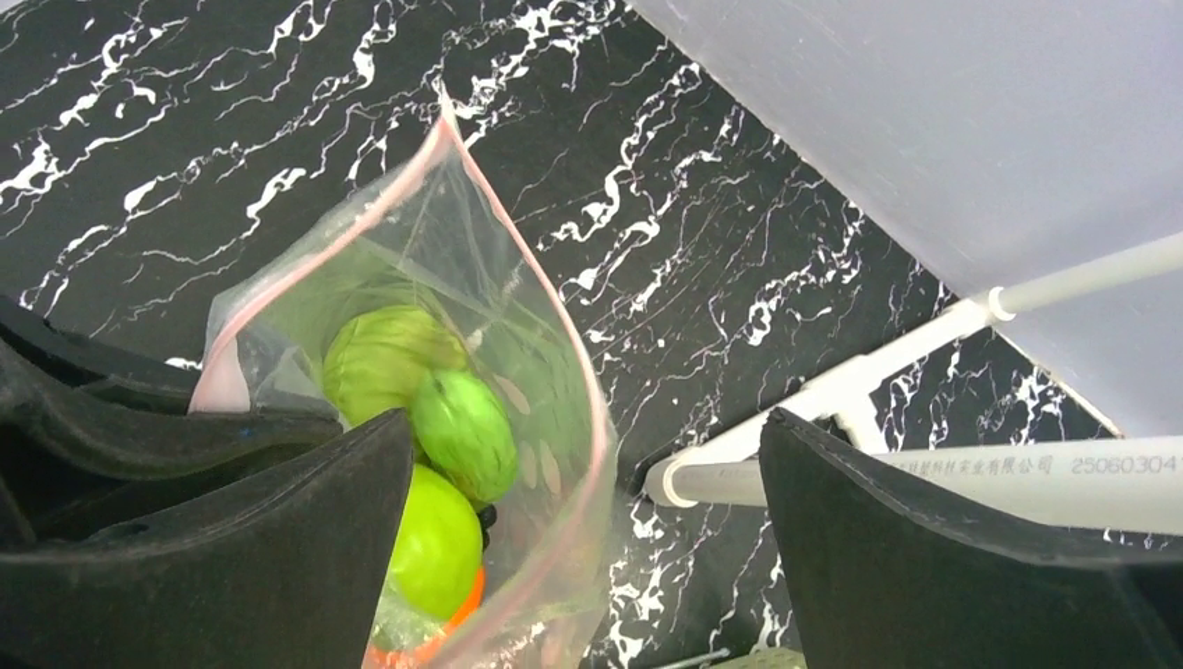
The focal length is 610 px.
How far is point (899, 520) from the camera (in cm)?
8.1
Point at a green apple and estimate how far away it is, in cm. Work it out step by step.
Pixel: (438, 548)
Endpoints: (425, 614), (456, 489)
Apparent span = sqrt((456 - 425)^2 + (614 - 489)^2) = 129 px
Physical span ≈ 5.0 cm
Depth = focal length * physical span / apparent span = 610 * 5.0 / 129 = 23.6 cm
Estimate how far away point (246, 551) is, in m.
0.077
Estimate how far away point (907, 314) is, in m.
0.587
